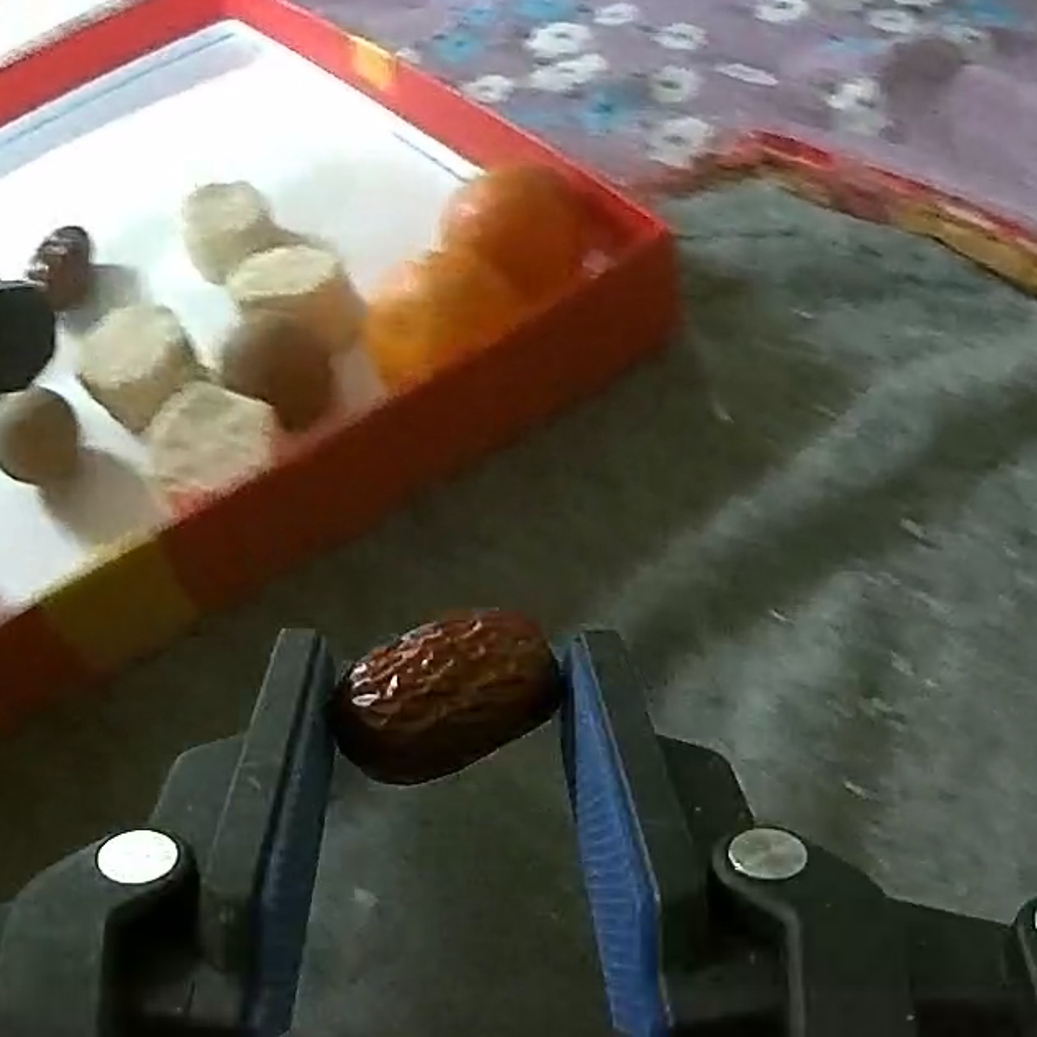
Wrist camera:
Seen from the camera, of the orange seen at [442, 304] and the wrinkled dark date seen at [442, 696] the further one is the orange.
The estimated width of the orange seen at [442, 304] is 3.2 cm.
The distance from the orange seen at [442, 304] to the wrinkled dark date seen at [442, 696] is 10.5 cm.
